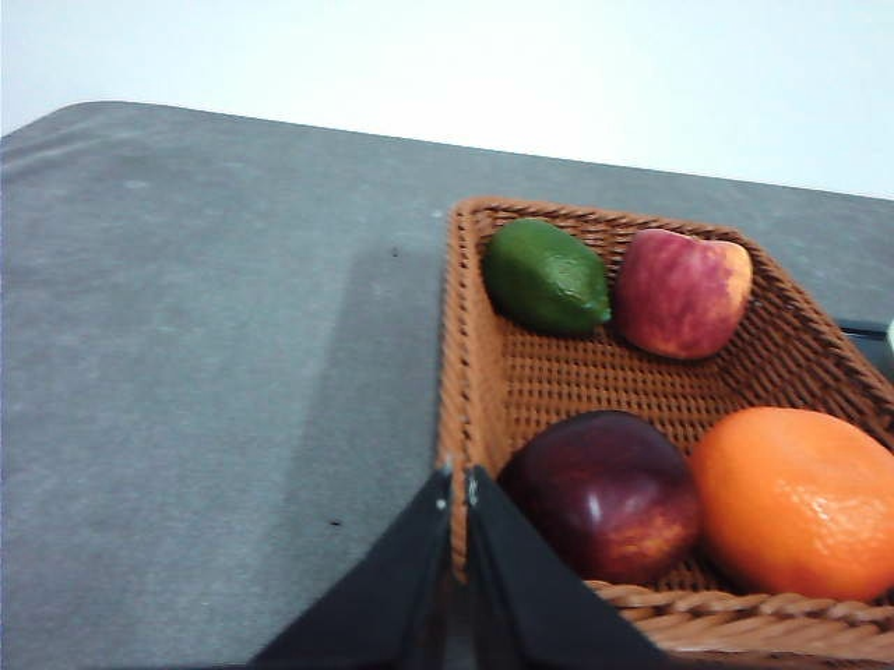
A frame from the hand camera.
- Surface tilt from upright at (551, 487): 43°
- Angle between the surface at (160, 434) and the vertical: 90°
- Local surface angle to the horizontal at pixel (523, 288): 87°
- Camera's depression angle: 33°
